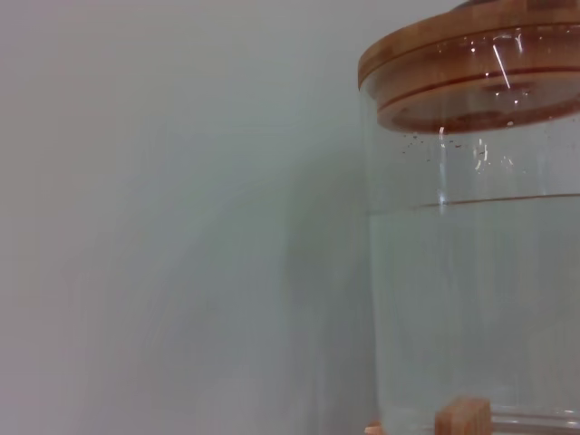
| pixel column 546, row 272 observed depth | 254 millimetres |
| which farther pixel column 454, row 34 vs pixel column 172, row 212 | Pixel column 172, row 212 |
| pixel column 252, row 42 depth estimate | 413 millimetres |
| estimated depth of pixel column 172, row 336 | 384 millimetres |
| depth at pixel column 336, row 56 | 422 millimetres |
